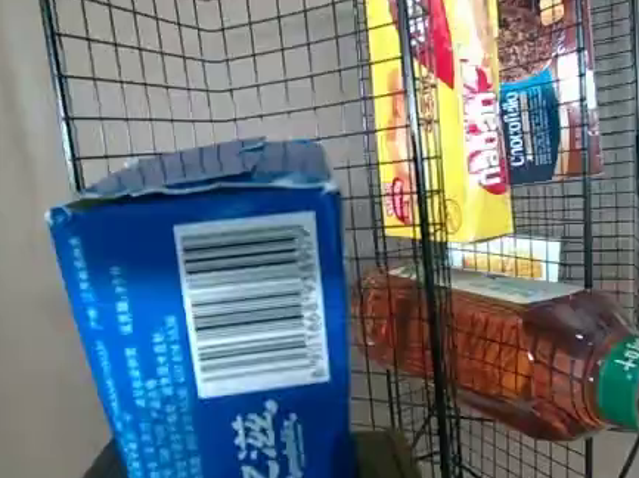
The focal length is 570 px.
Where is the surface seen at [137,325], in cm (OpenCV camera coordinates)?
(-2.9, 1.4, 9.0)

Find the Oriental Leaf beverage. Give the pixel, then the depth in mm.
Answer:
(543, 353), 271 mm

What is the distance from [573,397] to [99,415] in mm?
742

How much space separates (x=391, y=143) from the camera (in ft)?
1.303

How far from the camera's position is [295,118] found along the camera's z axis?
62.1 centimetres

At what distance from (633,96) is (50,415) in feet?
2.888

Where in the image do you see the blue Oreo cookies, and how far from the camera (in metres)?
(214, 371), 0.094 metres

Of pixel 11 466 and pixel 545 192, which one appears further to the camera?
pixel 11 466

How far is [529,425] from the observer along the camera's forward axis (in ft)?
0.931

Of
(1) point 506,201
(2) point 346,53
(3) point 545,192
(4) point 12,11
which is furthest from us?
(4) point 12,11

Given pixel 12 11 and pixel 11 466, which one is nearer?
pixel 12 11

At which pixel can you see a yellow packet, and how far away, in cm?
(434, 89), 35.2 cm

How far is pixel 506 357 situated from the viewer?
0.930 ft

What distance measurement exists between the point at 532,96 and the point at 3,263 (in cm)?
77.3

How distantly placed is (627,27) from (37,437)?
3.145ft

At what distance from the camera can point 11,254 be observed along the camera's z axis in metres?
0.843

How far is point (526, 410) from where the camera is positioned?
0.279 metres

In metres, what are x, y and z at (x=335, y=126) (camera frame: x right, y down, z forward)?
(0.016, -0.117, 0.604)

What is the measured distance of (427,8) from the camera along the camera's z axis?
13.57 inches

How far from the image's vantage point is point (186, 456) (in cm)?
9.9
